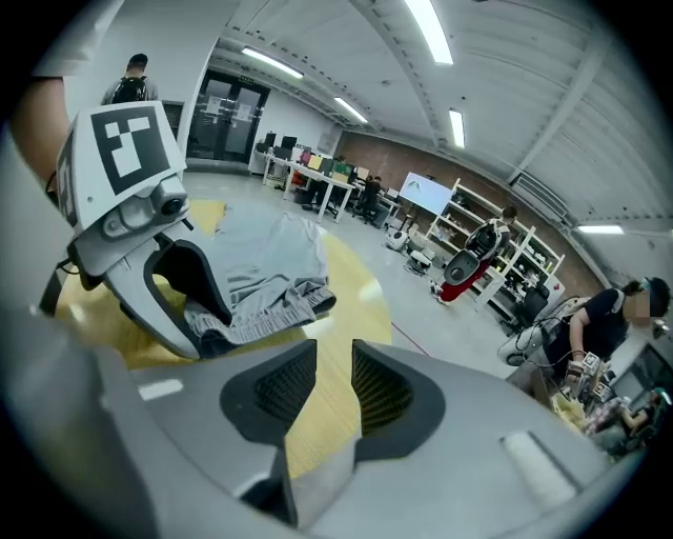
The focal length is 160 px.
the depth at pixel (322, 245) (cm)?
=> about 38.1cm
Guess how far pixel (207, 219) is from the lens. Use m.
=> about 0.302m
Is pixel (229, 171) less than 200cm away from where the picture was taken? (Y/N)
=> N
